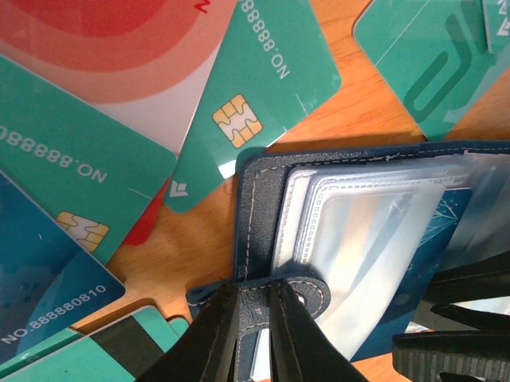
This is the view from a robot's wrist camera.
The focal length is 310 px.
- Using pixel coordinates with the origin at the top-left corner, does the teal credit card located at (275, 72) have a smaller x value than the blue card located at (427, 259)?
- Yes.
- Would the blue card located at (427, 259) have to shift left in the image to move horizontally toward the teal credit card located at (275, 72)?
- Yes.
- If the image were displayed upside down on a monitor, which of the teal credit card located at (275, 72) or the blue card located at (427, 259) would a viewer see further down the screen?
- The teal credit card.
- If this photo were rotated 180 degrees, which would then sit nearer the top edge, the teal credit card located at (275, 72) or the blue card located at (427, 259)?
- The blue card.
